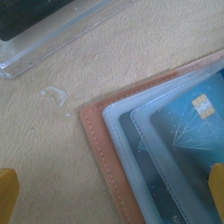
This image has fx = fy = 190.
How far ahead of the fingertips is the chip near column 204, row 107, measured along the gripper's pointing direction (cm)?
1.7 cm
What move in the plane at right angles to the fingers makes the tool tip face the chip near column 204, row 107 head-on?
(a) right 4.6 cm, then down 2.8 cm
(b) left 4.6 cm, then up 2.8 cm
(c) left 4.6 cm, then down 2.8 cm
(d) right 4.6 cm, then up 2.8 cm
d
